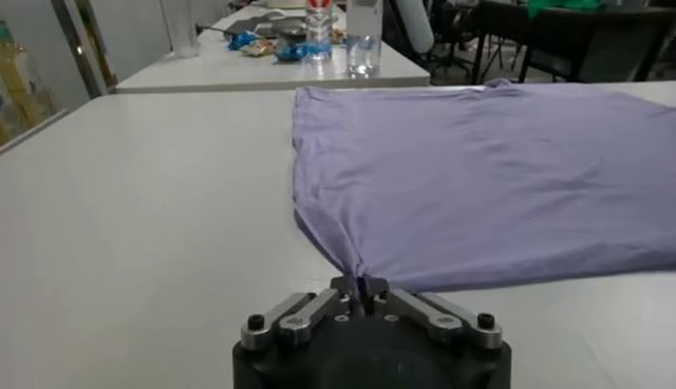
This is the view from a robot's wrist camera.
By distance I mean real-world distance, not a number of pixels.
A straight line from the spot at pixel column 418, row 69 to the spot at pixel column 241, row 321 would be 654 millimeters long.
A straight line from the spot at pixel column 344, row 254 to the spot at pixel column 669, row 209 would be 285 millimeters long.
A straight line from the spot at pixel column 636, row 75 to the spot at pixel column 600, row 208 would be 2600 millimeters long.
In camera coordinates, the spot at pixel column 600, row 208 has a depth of 299 millimeters.
